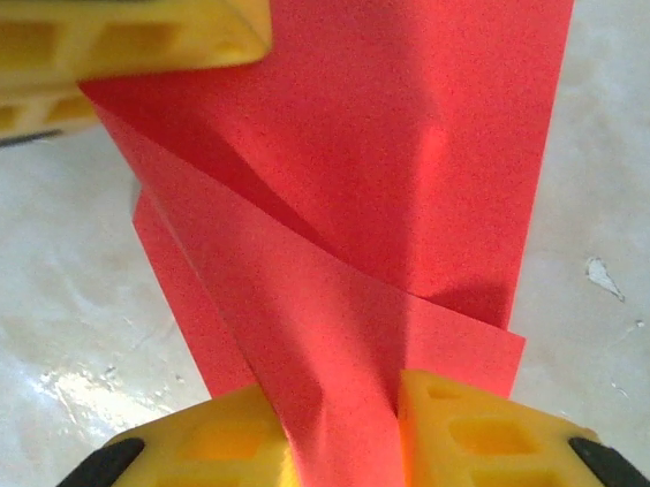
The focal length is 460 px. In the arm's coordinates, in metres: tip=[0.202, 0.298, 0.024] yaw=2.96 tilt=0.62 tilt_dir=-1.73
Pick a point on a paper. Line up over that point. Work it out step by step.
Paper: pixel (345, 181)
Spot straight below the gripper: (359, 391)
Error right in the image: about -0.003 m
Error up in the image: about 0.048 m
Image right, in the arm's axes = (cos(yaw), sin(yaw)) = (cos(2.96), sin(2.96)) = (-0.984, 0.181)
Image up, in the arm's axes = (-sin(yaw), cos(yaw)) = (-0.181, -0.984)
Move = error right * image right + error up * image up = -0.003 * (-0.984, 0.181) + 0.048 * (-0.181, -0.984) = (-0.006, -0.048) m
New position = tip + move = (0.202, 0.298) + (-0.006, -0.048) = (0.196, 0.250) m
Length of the move = sqrt((-0.006)^2 + (-0.048)^2) = 0.048 m
Lined up to begin with (within 0.02 m)? 0.048 >= 0.02, so no
